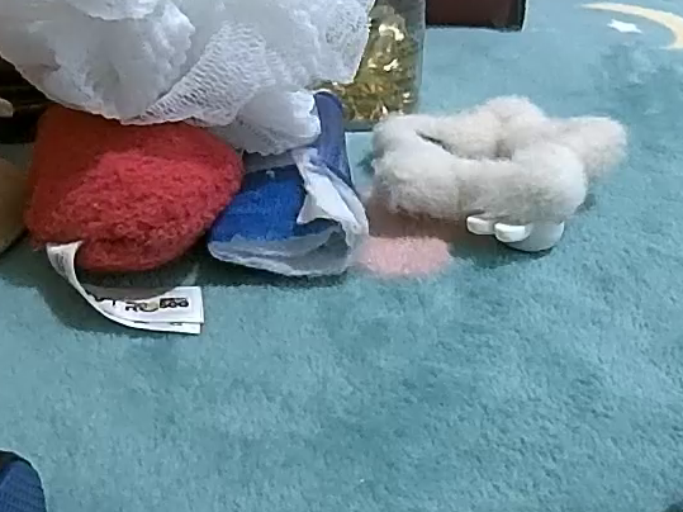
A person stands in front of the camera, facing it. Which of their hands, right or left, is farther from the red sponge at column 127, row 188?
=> Left
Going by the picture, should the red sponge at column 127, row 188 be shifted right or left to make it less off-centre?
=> Right
